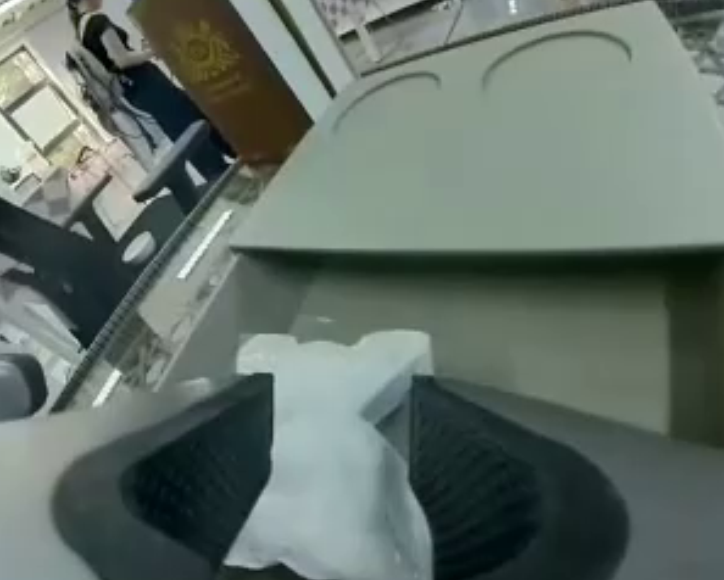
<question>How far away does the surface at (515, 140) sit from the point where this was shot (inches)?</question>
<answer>~5.6 inches.</answer>
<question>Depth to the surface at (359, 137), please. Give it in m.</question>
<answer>~0.211 metres.</answer>
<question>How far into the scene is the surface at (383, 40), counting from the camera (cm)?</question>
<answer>~245.5 centimetres.</answer>
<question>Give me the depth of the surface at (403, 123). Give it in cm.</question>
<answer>~19.6 centimetres.</answer>
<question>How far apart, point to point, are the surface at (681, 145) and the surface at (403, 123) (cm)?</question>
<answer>~14.0 centimetres.</answer>
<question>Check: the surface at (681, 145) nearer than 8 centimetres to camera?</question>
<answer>No.</answer>
